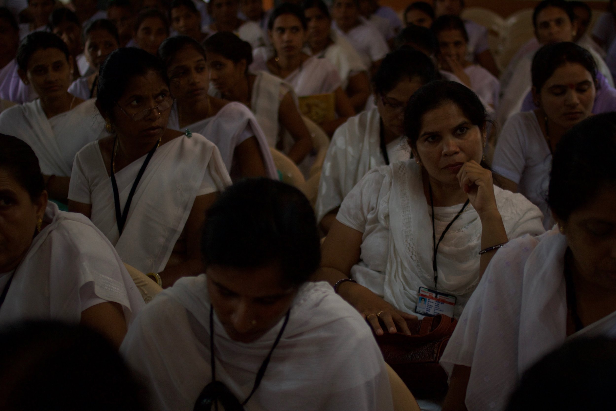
[INFO] breadth of the woman wearing eyeglasses at [146, 172]: 0.41 metres
[INFO] lens-to-woman wearing eyeglasses at [146, 172] distance: 2.41 metres
[INFO] distance the maroon handbag at [420, 355] to the eyeglasses at [148, 111]: 0.99 metres
[INFO] physical length of the eyeglasses at [148, 111]: 0.14 metres
[INFO] length (the id card badge at [434, 303]): 0.09 metres
